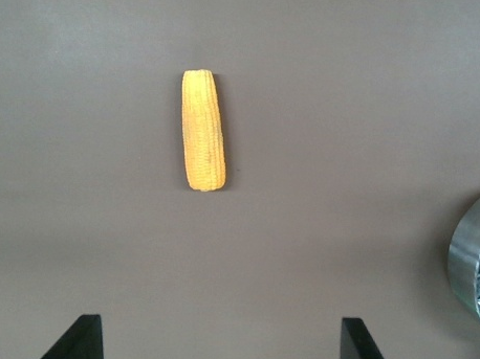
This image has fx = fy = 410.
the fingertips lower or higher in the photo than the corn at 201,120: lower
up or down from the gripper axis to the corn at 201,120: up
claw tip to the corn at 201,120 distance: 36.6 centimeters
